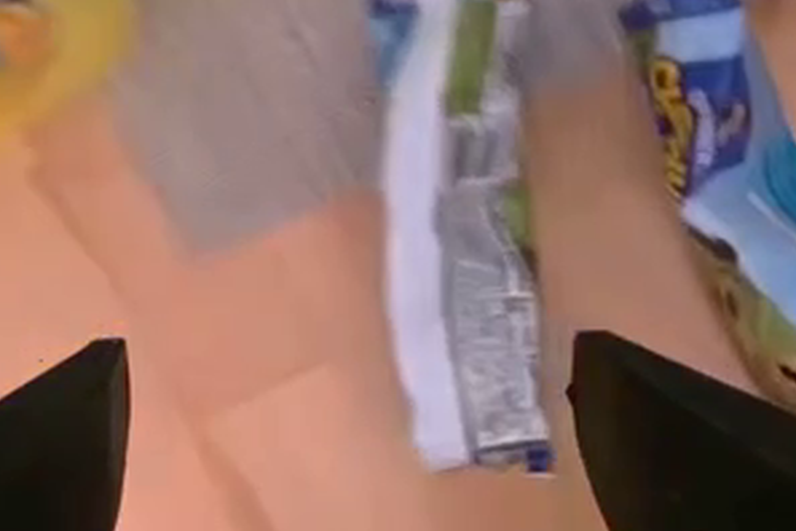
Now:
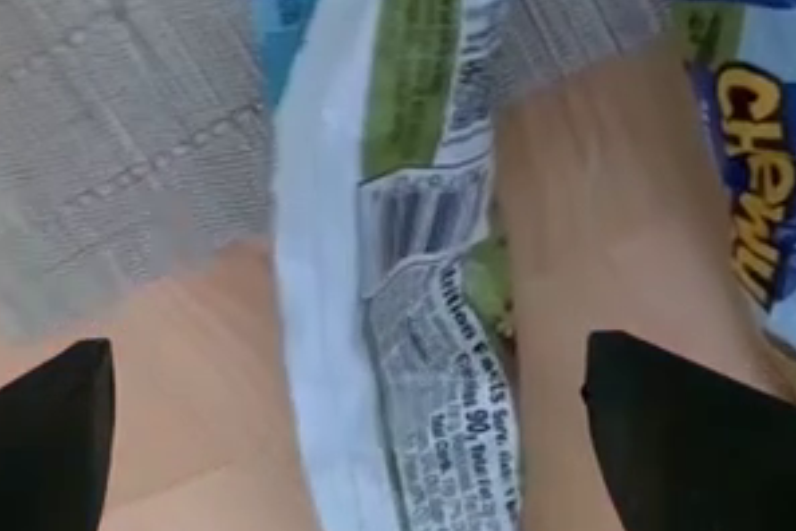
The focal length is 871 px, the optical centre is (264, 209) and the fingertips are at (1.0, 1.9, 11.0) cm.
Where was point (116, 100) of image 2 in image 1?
[281, 90]
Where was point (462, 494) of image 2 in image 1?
[497, 355]
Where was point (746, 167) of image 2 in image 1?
[668, 120]
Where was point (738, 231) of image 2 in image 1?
[667, 162]
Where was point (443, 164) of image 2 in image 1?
[488, 112]
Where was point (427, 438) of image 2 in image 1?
[474, 315]
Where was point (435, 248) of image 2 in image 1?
[482, 175]
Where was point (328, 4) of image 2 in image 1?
[421, 23]
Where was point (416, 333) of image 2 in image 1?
[470, 234]
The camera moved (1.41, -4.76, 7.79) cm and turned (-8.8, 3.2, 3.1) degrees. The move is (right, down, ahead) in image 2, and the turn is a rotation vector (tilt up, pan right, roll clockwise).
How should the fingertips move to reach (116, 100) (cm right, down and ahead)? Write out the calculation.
In image 1: (281, 90)
Lens distortion: small
Without the rotation = (281, 90) rotated by (8.8, -3.2, -3.1) degrees = (222, -50)
Shift in y = -50 - 100 = -150 px
Pixels from centre = -50 - 209 = -259 px
Depth = (focal length * move down - pixels from centre * move ahead) / shift = (871 * (-4.76) - (-259) * 7.79) / (-150) = (-4145.96 - (-2017.61)) / (-150) = -2128.35 / (-150) = 14.2 cm
Right of the camera = (x - centre x) * depth / focal length = (116 - 264) * 14.2 / 871 = -2.4 cm
Down from the camera = (y - centre y) * depth / focal length = (100 - 209) * 14.2 / 871 = -1.8 cm
Offset = (right, down, depth) - fingertips = (-2.4, -1.8, 14.2) - (1.0, 1.9, 11.0) = (-3.4, -3.7, 3.2) cm
Would closing now pinch that exact spot? no
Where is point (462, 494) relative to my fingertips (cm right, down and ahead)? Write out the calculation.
In image 1: (497, 355)
Lens distortion: small
Without the rotation = (497, 355) rotated by (8.8, -3.2, -3.1) degrees = (447, 208)
Shift in y = 208 - 494 = -286 px
Pixels from centre = 208 - 209 = -1 px
Depth = (focal length * move down - pixels from centre * move ahead) / shift = (871 * (-4.76) - (-1) * 7.79) / (-286) = (-4145.96 - (-7.79)) / (-286) = -4138.17 / (-286) = 14.5 cm
Right of the camera = (x - centre x) * depth / focal length = (462 - 264) * 14.5 / 871 = 3.3 cm
Down from the camera = (y - centre y) * depth / focal length = (494 - 209) * 14.5 / 871 = 4.7 cm
Offset = (right, down, depth) - fingertips = (3.3, 4.7, 14.5) - (1.0, 1.9, 11.0) = (2.3, 2.8, 3.5) cm
Would closing now pinch that exact spot? no
